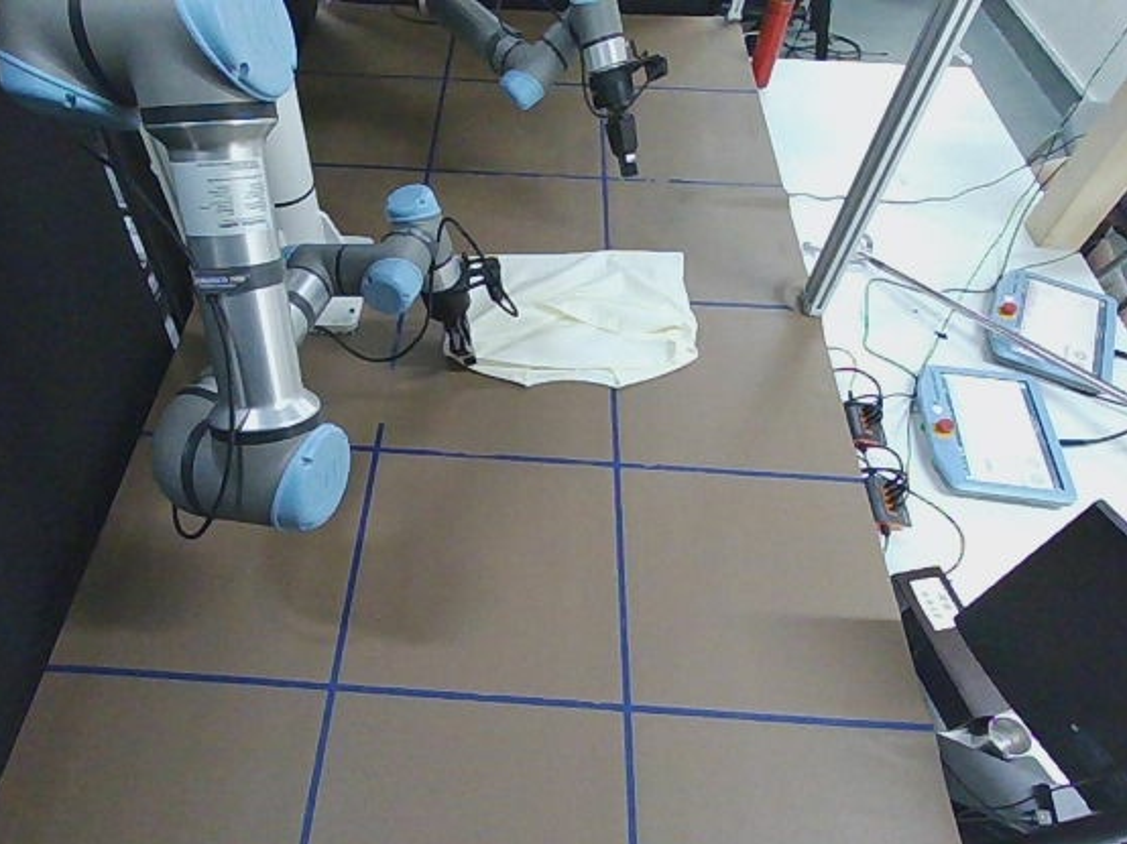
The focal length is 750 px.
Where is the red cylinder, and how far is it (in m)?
(772, 33), 2.010 m
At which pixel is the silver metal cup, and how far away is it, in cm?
(1010, 737), 106.2 cm
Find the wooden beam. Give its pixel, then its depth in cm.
(1079, 192), 161.3 cm
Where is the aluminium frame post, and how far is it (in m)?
(944, 35), 1.014 m
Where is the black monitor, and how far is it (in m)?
(1054, 627), 0.864 m
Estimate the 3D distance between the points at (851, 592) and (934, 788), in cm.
27.2
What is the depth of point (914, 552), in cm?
126.0
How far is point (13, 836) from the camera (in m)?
0.91
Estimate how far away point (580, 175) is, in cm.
170.7
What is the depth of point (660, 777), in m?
0.96
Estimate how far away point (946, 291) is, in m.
1.60
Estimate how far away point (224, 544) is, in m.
1.15
